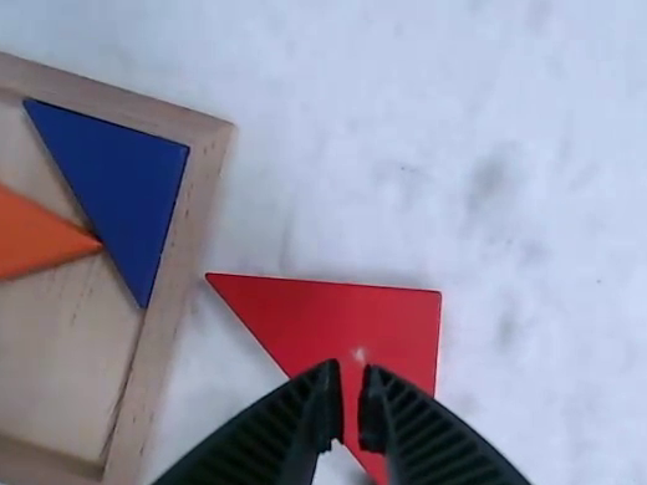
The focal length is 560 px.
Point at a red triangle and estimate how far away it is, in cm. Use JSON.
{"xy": [339, 318], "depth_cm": 16.2}
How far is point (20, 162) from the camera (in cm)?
16.1
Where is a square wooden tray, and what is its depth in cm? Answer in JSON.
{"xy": [163, 362], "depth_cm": 16.1}
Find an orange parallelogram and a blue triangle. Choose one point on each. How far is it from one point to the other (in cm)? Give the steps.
Orange parallelogram: pixel (8, 229), depth ≈ 15.8 cm
Blue triangle: pixel (117, 182), depth ≈ 15.5 cm
Difference in the image plane ≈ 3.4 cm
Depth difference = 15.8 - 15.5 = 0.3 cm
Distance = √(difference in the image plane² + depth difference²) = √(3.4² + 0.3²) = 3.4 cm
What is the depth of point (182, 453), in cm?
17.2
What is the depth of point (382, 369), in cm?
12.8
